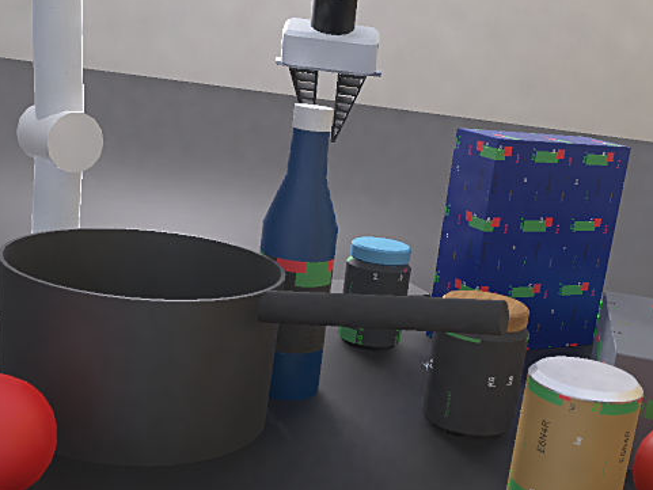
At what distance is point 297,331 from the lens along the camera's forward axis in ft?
2.619

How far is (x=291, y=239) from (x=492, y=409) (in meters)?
0.202

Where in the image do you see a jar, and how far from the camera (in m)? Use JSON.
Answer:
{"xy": [477, 375], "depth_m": 0.758}

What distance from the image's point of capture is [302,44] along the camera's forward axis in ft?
3.911

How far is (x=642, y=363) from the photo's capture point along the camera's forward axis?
731 millimetres

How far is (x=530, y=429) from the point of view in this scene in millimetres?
567

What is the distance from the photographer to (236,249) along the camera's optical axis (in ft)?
2.660

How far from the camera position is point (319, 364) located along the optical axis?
824 mm

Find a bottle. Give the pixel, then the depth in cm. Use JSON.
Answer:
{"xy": [302, 249], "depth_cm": 78.3}

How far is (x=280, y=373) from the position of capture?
0.805 metres

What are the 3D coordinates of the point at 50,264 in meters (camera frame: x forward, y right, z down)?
(0.789, -0.211, 0.015)

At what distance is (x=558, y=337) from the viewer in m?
1.036

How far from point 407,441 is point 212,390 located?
168 mm

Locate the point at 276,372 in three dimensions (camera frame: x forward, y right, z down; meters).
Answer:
(0.806, -0.040, 0.102)
